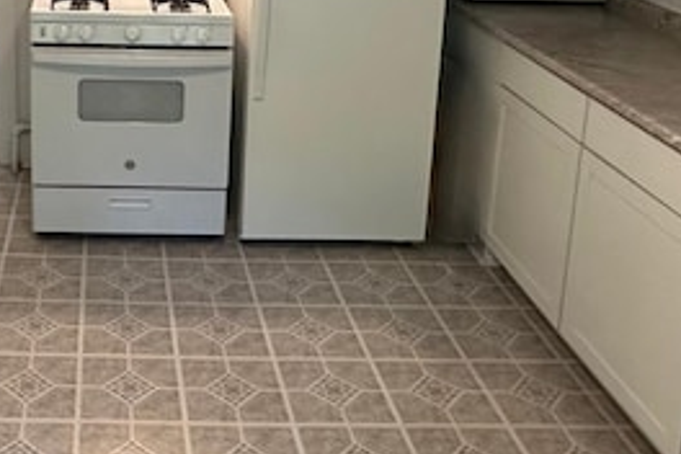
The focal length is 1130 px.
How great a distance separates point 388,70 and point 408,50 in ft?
0.33

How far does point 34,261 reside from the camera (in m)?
3.89

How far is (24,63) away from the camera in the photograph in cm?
470

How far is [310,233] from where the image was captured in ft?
13.8

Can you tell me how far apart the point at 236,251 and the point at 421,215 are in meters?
0.69

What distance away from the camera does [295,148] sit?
407 centimetres

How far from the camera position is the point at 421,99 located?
13.5ft

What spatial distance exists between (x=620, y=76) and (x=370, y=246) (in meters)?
1.27

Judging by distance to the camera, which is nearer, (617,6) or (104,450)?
(104,450)

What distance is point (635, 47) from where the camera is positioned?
12.3 ft

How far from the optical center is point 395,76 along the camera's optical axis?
4.05m

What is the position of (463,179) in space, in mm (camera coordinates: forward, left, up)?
(4317, -445, 181)

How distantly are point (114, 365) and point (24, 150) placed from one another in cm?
183

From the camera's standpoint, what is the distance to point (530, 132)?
3707 mm

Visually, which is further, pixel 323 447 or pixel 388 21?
pixel 388 21

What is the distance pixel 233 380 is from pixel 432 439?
579mm

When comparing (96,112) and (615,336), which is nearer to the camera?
(615,336)

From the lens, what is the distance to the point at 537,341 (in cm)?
367

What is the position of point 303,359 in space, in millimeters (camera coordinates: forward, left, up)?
(3413, 116, -391)

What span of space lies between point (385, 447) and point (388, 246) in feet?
4.53

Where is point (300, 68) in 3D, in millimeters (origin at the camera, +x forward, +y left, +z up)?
(3965, 140, 556)
